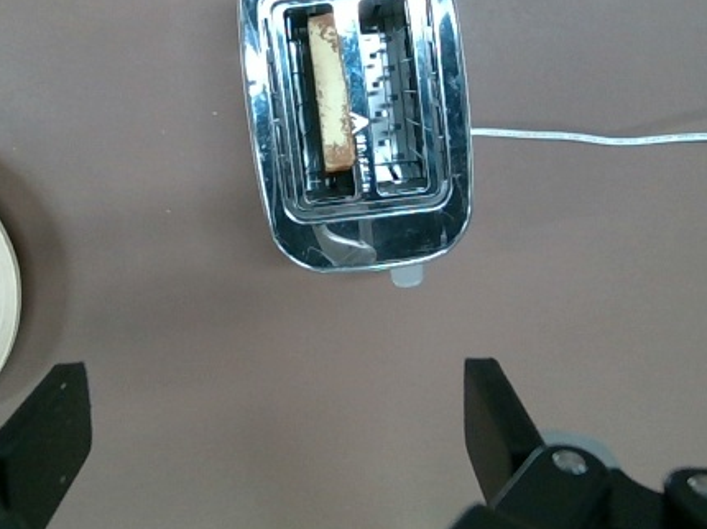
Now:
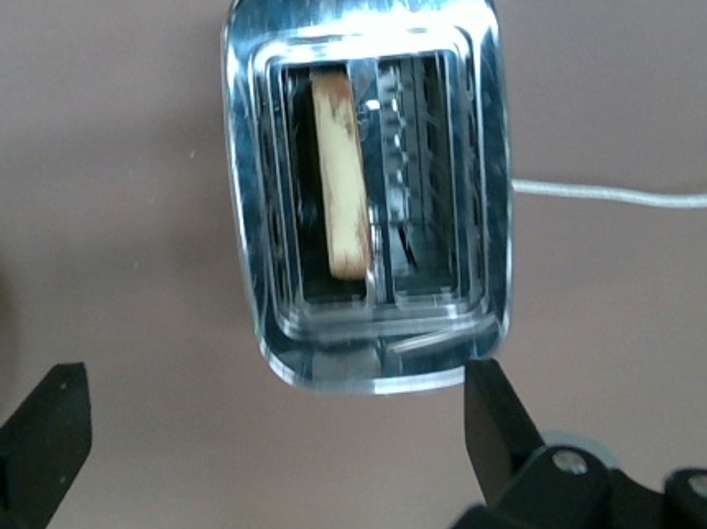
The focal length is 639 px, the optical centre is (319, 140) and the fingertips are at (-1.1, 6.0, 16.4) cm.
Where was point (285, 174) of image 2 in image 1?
[288, 97]
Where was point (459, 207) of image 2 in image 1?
[425, 117]
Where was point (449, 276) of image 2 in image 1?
[423, 180]
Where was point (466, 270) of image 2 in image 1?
[433, 167]
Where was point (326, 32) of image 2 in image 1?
out of view
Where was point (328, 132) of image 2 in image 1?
[317, 47]
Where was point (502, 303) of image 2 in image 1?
[464, 189]
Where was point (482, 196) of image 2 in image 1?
[443, 106]
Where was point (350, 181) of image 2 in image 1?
[335, 83]
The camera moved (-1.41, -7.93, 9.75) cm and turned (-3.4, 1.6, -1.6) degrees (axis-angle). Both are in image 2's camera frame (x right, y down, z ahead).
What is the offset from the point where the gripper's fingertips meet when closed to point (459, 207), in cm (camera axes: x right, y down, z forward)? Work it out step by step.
Match in image 1: (425, 117)
Lens distortion: small
With the camera's turn undone = (425, 117) rotated by (3.4, -1.6, 1.6) degrees = (408, 82)
Parallax in y = 82 - 207 = -125 px
Pixels from centre = 82 - 140 = -58 px
Depth = (focal length · move down - pixels from centre · move ahead) / parallax = (639 · (-7.93) - (-58) · 9.75) / (-125) = (-5067.27 - (-565.5)) / (-125) = -4501.77 / (-125) = 36.0 cm
Right of the camera = (x - centre x) · depth / focal length = (459 - 319) · 36.0 / 639 = 7.9 cm
Down from the camera = (y - centre y) · depth / focal length = (207 - 140) · 36.0 / 639 = 3.8 cm
Offset = (right, down, depth) - fingertips = (7.9, 3.8, 36.0) - (-1.1, 6.0, 16.4) = (9.0, -2.2, 19.6) cm
Between the fingers? no
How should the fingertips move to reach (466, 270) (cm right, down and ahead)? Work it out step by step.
Match in image 1: (433, 167)
Lens distortion: small
With the camera's turn undone = (433, 167) rotated by (3.4, -1.6, 1.6) degrees = (414, 132)
Parallax in y = 132 - 270 = -138 px
Pixels from centre = 132 - 140 = -8 px
Depth = (focal length · move down - pixels from centre · move ahead) / parallax = (639 · (-7.93) - (-8) · 9.75) / (-138) = (-5067.27 - (-78)) / (-138) = -4989.27 / (-138) = 36.2 cm
Right of the camera = (x - centre x) · depth / focal length = (466 - 319) · 36.2 / 639 = 8.3 cm
Down from the camera = (y - centre y) · depth / focal length = (270 - 140) · 36.2 / 639 = 7.4 cm
Offset = (right, down, depth) - fingertips = (8.3, 7.4, 36.2) - (-1.1, 6.0, 16.4) = (9.4, 1.4, 19.8) cm
Between the fingers? no
